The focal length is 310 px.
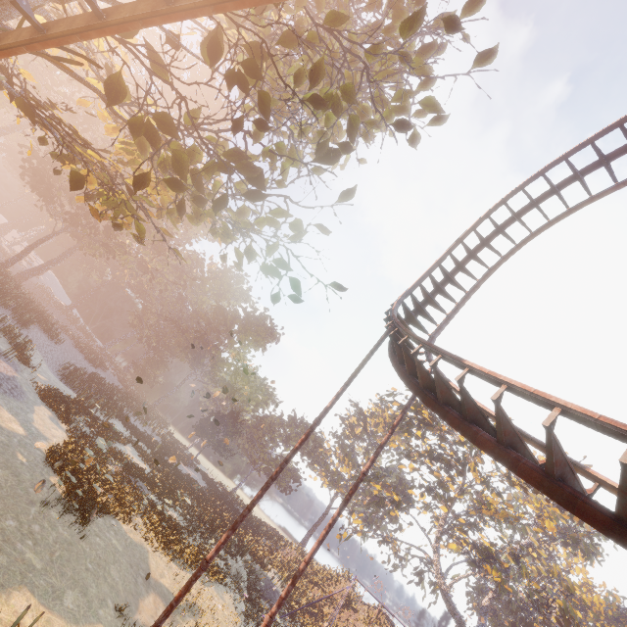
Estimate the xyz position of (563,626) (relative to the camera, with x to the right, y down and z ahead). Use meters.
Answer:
(27.30, 34.13, 34.19)

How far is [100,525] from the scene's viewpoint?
13.5m

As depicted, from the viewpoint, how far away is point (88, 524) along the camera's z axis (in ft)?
42.2

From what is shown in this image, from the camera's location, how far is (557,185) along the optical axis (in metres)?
13.9

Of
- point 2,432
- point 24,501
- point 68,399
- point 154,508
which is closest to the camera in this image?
point 24,501

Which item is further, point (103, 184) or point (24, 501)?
point (24, 501)

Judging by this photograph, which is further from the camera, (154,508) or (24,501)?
(154,508)

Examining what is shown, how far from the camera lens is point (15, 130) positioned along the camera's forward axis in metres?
40.0

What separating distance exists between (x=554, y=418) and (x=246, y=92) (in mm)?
6758

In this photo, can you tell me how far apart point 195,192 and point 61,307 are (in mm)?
73421

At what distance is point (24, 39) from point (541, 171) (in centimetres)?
1656

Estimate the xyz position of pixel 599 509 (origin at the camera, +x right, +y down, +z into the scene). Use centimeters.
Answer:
(404, 278, 443)

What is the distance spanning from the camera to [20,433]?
14266mm

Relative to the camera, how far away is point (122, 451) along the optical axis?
74.7 feet

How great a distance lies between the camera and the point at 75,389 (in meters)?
29.4

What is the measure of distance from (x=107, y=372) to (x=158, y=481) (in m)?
38.2

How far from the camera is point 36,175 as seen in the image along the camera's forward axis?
1409 inches

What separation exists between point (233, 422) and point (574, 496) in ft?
151

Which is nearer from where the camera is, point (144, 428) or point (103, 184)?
point (103, 184)

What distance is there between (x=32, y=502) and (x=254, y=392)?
171 feet

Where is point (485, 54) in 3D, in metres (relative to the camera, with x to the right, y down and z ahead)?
(4.36, -6.57, 7.95)

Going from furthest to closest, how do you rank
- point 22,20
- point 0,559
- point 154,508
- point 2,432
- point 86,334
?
1. point 86,334
2. point 154,508
3. point 2,432
4. point 0,559
5. point 22,20

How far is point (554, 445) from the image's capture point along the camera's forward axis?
485cm
